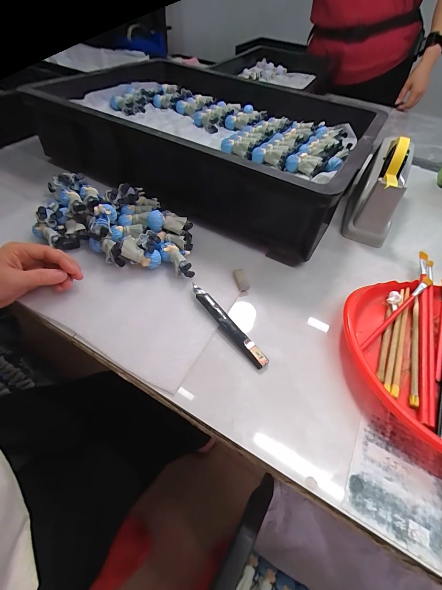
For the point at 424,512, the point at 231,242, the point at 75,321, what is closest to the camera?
the point at 424,512

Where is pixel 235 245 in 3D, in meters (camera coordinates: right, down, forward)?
(0.023, -0.079, 0.441)

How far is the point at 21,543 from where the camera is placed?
279 millimetres

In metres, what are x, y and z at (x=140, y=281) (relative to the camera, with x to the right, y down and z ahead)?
(-0.112, -0.019, 0.379)

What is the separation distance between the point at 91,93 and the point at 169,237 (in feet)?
1.39

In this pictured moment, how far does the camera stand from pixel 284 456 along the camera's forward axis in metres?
0.25

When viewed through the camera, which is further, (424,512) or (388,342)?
(388,342)

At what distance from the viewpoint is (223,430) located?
10.54 inches

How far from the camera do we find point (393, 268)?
1.430ft

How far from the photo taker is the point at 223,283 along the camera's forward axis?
15.10 inches

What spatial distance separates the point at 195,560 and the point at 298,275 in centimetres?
80.6

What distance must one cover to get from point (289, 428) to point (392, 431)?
0.11 meters

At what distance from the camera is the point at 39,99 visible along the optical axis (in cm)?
47.4

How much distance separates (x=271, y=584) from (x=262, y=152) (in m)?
0.66

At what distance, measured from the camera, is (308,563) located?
358 millimetres

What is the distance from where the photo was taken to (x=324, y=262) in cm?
42.4

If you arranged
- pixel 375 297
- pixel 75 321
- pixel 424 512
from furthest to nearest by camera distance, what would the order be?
pixel 375 297
pixel 75 321
pixel 424 512

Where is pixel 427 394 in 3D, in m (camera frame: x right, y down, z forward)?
(0.221, 0.107, 0.292)

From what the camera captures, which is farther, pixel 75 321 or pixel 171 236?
pixel 171 236

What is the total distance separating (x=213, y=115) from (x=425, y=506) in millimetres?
695

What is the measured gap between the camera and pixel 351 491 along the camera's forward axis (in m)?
0.24

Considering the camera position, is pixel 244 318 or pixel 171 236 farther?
pixel 171 236

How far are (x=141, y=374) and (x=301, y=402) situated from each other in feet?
0.56
